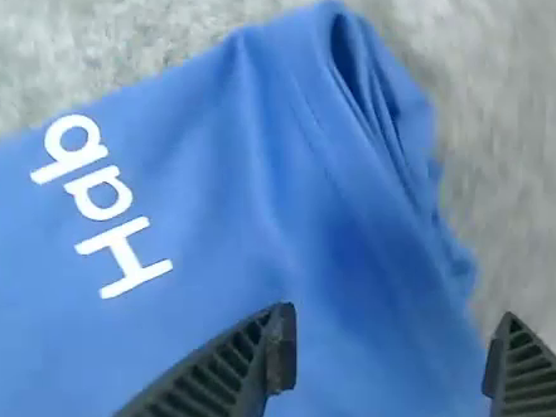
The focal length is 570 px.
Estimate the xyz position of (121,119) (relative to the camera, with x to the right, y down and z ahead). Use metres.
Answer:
(-0.043, -0.025, 0.164)

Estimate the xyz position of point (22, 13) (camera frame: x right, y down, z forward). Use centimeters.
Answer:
(-7.7, -5.9, 18.2)

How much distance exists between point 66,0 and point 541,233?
0.17 metres

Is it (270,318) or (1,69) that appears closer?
(270,318)

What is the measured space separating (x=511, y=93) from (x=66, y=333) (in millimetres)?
157

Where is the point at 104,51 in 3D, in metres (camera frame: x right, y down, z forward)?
(-0.053, -0.048, 0.183)

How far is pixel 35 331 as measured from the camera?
6.44 inches

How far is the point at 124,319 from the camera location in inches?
6.39

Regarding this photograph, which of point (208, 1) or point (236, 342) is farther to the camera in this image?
point (208, 1)

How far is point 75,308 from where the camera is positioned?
16.3 centimetres

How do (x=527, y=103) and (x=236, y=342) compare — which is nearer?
(x=236, y=342)

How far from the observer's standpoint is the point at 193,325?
161 millimetres

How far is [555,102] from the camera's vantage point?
0.620 ft

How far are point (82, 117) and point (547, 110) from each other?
14.8 centimetres

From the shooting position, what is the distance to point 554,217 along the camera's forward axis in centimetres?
18.9

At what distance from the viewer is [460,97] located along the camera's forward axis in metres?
0.19

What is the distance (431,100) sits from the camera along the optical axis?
18.7 cm

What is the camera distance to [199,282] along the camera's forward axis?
0.531 ft

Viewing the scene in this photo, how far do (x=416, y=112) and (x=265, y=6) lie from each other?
0.193ft

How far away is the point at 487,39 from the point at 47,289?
15.6 centimetres

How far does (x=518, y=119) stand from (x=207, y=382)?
14.0 cm
